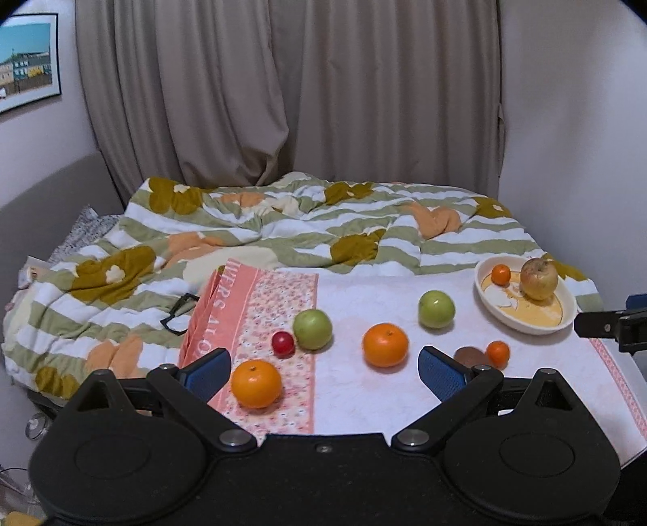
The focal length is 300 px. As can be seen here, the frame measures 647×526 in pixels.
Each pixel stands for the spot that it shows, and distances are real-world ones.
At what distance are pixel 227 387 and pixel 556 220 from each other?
128.0cm

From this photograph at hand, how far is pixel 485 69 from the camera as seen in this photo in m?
1.08

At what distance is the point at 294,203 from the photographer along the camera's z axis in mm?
1196

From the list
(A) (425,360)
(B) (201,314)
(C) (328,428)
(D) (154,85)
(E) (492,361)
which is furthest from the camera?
(D) (154,85)

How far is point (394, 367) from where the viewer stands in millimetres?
369

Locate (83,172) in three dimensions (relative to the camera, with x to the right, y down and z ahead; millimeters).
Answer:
(-1209, -549, 1078)

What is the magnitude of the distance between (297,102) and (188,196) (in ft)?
2.27

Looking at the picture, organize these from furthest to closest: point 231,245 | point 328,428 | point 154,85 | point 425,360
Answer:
point 154,85, point 231,245, point 328,428, point 425,360

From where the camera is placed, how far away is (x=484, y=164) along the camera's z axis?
4.588 feet

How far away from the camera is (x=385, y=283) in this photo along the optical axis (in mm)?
511

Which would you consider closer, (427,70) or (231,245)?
(231,245)

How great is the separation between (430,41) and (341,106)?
1.891ft

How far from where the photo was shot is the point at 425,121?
1.32 meters

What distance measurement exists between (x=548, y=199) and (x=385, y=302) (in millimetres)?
1052

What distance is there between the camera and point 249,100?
1.17 meters

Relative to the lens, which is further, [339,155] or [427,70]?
[339,155]

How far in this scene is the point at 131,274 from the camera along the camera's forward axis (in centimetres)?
86.7

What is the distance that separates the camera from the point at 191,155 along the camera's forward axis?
1.30 meters

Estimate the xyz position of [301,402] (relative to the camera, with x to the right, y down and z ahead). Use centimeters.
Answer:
(-2.7, 14.2, 33.7)

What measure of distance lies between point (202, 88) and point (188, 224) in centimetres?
69.0

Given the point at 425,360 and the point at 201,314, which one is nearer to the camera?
the point at 425,360

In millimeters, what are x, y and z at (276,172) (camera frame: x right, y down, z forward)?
(-240, -553, 1447)

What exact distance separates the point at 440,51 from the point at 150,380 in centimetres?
164.5
